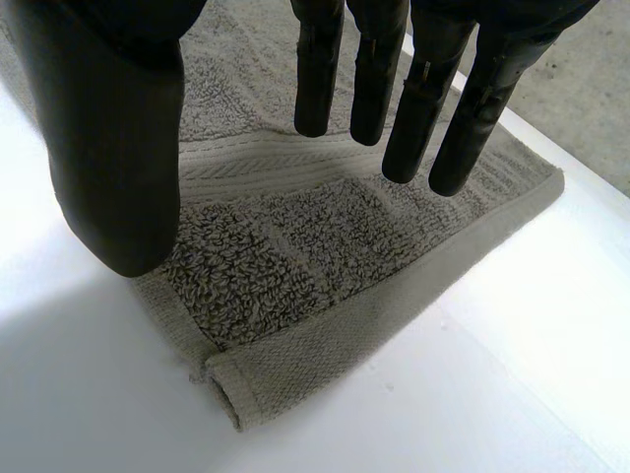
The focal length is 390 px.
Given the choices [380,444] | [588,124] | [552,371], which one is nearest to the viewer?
[380,444]

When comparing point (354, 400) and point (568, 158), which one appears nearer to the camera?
point (354, 400)

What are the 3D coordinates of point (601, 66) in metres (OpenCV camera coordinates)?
(0.396, -0.227, 0.524)

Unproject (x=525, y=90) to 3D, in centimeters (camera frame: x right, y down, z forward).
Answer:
(32.5, -21.7, 58.5)

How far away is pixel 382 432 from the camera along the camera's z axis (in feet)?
0.367

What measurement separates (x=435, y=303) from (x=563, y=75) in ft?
1.849

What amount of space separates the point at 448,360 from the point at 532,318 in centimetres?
7.2

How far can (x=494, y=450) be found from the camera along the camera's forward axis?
0.405 feet

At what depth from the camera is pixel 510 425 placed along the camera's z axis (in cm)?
13.4

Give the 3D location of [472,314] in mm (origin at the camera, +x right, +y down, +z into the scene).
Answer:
(69, 35, 166)

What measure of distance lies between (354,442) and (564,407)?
0.101 metres

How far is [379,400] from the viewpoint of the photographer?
0.118m

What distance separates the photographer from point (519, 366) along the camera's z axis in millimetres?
158

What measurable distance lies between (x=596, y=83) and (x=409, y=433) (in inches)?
24.28

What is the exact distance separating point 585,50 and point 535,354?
0.548m

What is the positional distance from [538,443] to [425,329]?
54 millimetres

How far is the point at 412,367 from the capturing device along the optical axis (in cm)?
13.1

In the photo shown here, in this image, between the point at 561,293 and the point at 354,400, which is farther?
the point at 561,293

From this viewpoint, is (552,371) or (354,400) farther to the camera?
(552,371)

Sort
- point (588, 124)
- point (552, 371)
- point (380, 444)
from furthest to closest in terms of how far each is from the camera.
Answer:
point (588, 124) → point (552, 371) → point (380, 444)

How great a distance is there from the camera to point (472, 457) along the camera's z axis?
0.387ft

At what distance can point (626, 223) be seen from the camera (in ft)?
1.440

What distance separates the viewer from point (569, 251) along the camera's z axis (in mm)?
265
